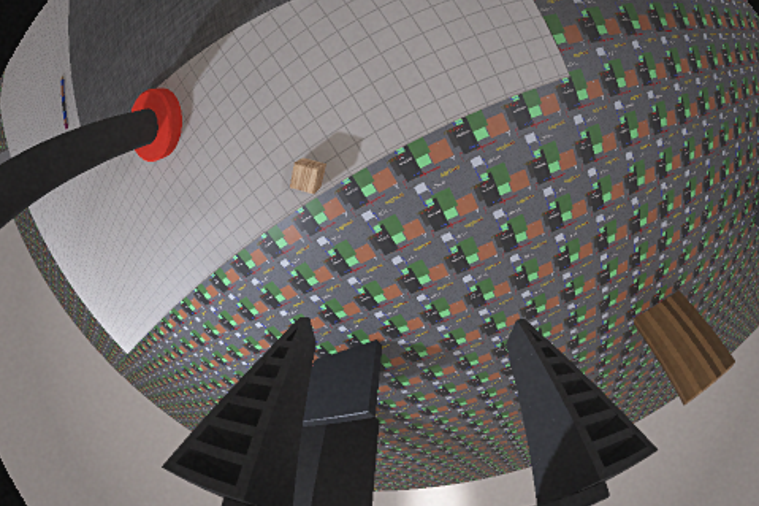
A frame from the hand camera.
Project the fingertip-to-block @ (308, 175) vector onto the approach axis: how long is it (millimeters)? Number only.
164

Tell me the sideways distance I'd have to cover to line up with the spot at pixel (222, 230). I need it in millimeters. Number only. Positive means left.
220

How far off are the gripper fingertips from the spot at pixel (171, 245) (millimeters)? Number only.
391

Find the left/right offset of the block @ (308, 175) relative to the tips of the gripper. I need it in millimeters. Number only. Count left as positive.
86

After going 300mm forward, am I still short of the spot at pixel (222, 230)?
No

